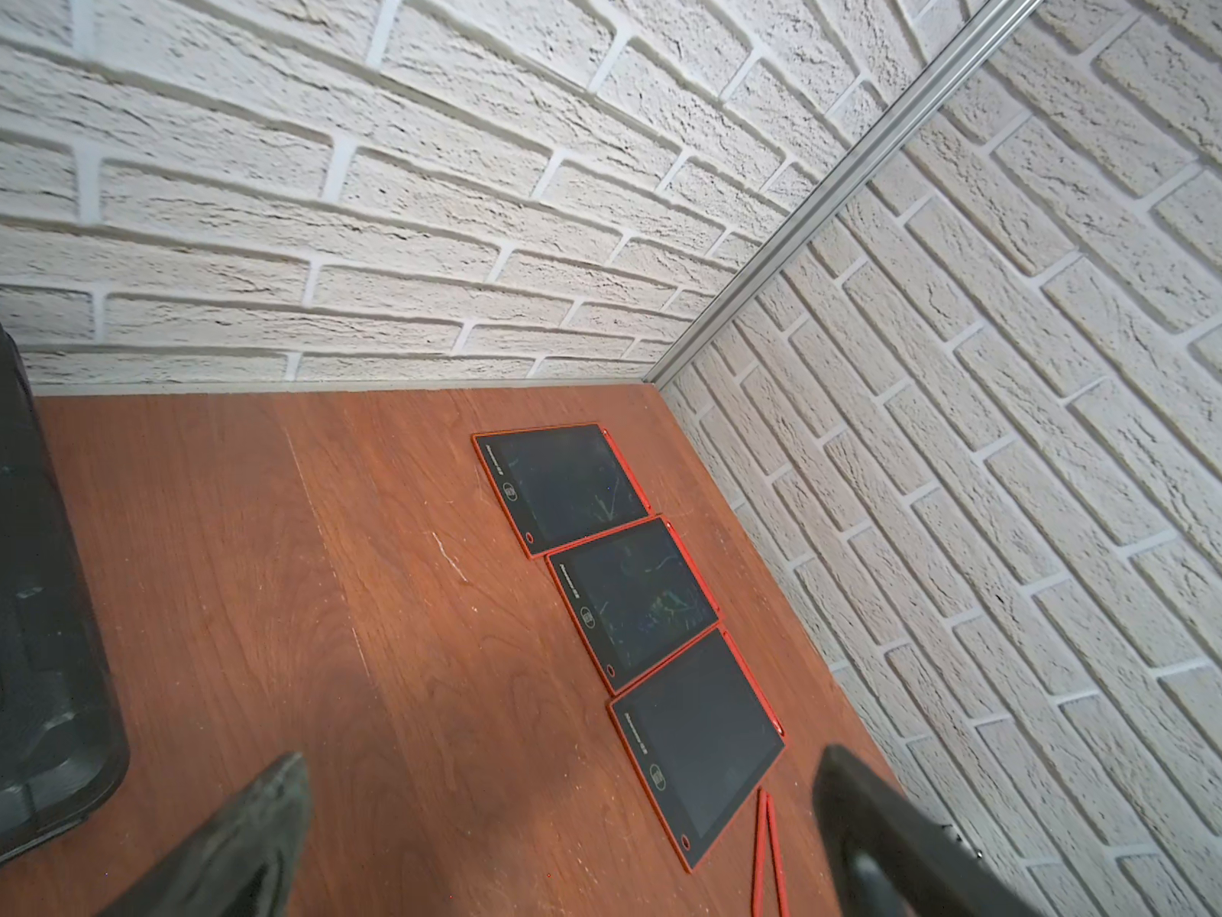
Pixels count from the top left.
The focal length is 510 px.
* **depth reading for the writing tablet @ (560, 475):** 59.5 cm
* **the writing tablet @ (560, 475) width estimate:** 13.6 cm
